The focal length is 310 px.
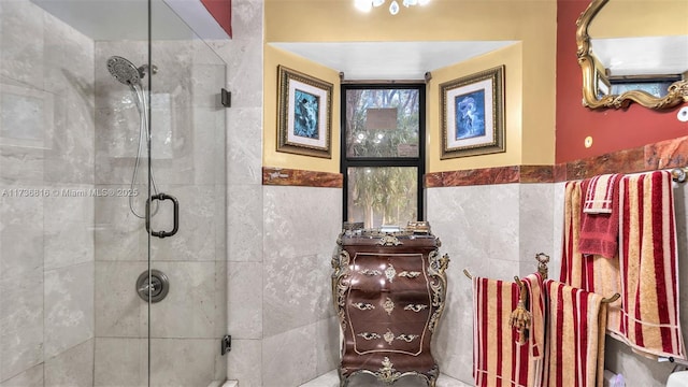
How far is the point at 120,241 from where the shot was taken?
1.70 m

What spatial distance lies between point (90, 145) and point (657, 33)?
2735 mm

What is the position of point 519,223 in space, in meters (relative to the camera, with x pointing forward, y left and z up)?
(1.97, -1.10, -0.19)

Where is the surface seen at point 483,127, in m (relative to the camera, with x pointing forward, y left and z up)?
(2.16, -0.96, 0.45)

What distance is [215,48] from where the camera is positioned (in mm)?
2010

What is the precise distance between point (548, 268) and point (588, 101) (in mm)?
1003

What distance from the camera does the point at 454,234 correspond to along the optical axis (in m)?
2.26

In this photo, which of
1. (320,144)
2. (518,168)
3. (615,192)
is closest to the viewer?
(615,192)

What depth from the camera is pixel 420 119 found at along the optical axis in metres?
2.58

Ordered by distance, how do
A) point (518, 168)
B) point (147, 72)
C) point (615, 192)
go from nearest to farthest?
point (615, 192) → point (147, 72) → point (518, 168)

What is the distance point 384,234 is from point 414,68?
1302 mm

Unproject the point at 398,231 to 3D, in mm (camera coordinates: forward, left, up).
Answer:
(2082, -360, -253)

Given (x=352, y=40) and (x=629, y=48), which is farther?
(x=352, y=40)

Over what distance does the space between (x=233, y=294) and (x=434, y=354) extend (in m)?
1.51

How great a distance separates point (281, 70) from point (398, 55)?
820 mm

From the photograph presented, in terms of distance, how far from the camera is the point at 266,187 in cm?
201

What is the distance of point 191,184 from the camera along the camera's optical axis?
1.80 meters

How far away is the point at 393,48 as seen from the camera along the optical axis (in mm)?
2115

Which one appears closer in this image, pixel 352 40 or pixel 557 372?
pixel 557 372

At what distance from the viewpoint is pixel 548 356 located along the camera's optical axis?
1555 millimetres

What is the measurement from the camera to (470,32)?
2016 mm

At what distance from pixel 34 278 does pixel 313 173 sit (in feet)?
5.15

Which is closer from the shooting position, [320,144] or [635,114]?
[635,114]
